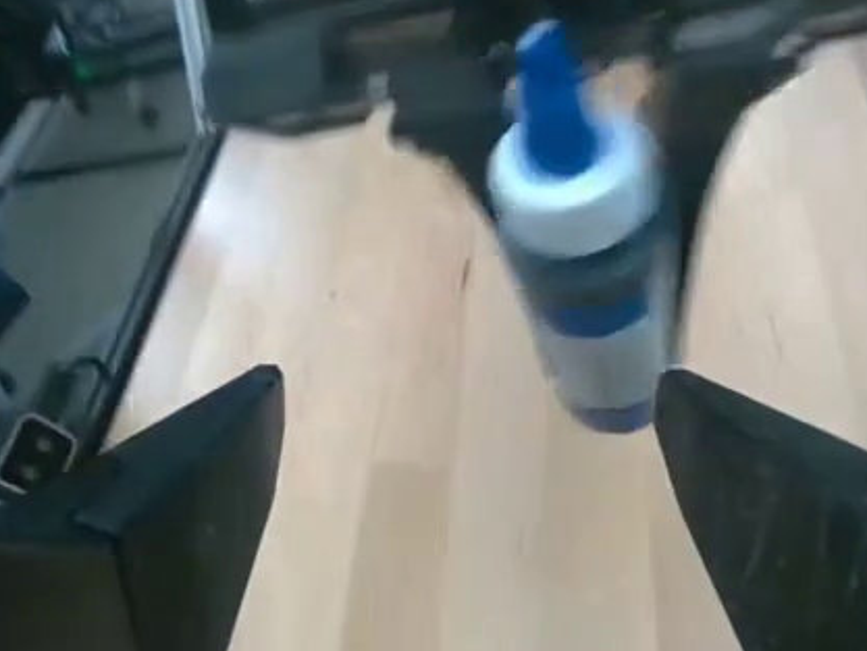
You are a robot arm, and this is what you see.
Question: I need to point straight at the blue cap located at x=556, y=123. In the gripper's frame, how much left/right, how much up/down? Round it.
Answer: Right by 1 centimetre / up by 4 centimetres.

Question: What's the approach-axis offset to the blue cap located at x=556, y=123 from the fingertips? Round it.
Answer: Approx. 2 centimetres.

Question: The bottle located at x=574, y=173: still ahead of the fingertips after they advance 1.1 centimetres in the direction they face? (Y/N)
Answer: Y

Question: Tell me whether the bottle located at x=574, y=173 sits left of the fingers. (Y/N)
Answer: N

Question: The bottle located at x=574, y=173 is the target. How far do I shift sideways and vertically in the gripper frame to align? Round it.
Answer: Move 2 centimetres to the right and 3 centimetres up.

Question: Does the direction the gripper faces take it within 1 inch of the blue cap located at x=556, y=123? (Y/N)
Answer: N

